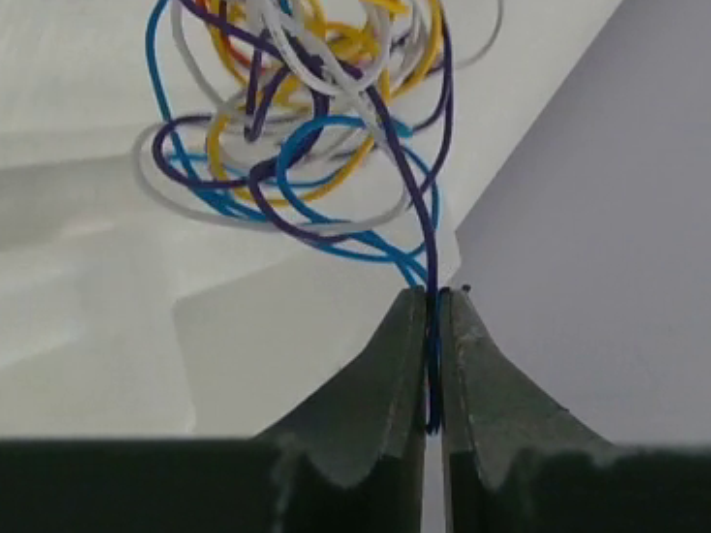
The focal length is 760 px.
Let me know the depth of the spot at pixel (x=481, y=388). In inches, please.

3.6 inches.

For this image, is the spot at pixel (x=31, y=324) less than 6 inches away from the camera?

No.

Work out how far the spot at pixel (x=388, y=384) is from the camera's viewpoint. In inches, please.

3.7 inches.

